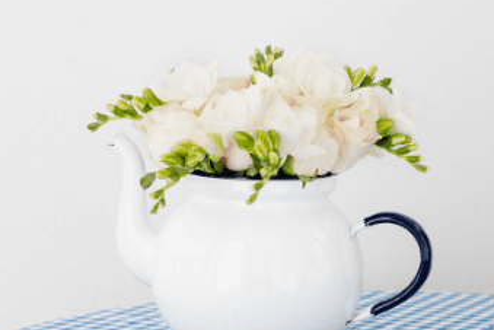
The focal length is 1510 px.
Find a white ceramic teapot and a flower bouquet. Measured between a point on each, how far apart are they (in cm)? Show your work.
White ceramic teapot: at (252, 263), depth ≈ 100.8 cm
Flower bouquet: at (268, 120), depth ≈ 99.3 cm
Gap across the image ≈ 9.5 cm
Depth gap = 100.8 - 99.3 = 1.5 cm
Distance = sqrt(gap across the image^2 + depth gap^2) = sqrt(9.5^2 + 1.5^2) = 9.6 cm
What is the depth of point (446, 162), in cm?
141.6
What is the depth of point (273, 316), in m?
1.014
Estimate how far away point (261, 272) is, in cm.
100.8
